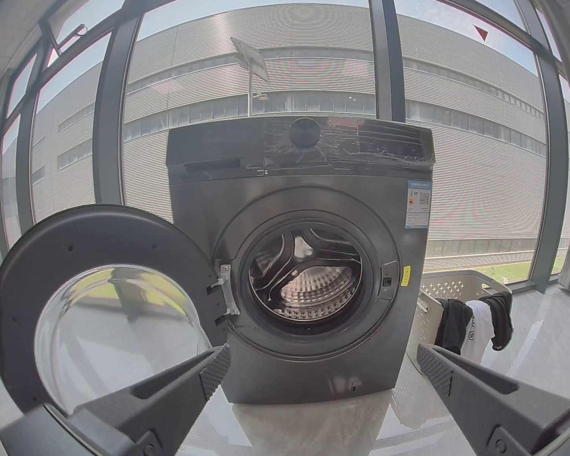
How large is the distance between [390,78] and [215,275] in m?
1.00

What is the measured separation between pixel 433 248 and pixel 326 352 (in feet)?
2.83

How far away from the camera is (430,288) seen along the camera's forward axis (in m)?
0.71

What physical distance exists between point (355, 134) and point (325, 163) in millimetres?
90

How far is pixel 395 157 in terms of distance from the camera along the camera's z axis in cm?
37.8

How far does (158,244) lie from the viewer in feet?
1.04

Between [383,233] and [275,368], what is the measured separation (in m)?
0.47

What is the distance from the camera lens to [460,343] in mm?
411

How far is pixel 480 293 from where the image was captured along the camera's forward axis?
611mm

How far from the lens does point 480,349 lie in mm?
407

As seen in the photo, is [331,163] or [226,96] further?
[226,96]

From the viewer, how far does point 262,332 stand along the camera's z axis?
0.49 metres

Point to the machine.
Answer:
(304, 260)

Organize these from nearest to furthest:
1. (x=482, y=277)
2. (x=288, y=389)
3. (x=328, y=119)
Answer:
(x=328, y=119) → (x=288, y=389) → (x=482, y=277)

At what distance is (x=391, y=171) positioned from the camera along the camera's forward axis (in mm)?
389

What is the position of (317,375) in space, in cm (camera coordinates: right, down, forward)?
(8.3, 43.5, 50.6)

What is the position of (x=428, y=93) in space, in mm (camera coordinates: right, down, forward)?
(733, -756, 818)

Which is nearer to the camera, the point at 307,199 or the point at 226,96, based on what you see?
the point at 307,199
